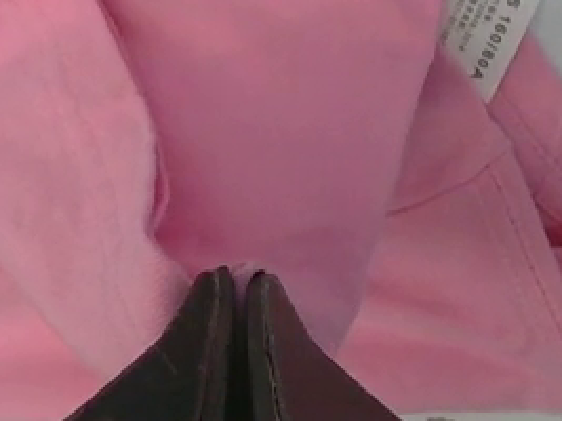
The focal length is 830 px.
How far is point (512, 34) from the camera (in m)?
0.214
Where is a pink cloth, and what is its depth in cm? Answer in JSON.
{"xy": [55, 30], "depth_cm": 23.6}
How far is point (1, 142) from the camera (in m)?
0.239
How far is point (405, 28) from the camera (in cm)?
21.4
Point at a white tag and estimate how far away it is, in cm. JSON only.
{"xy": [491, 9], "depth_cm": 21.4}
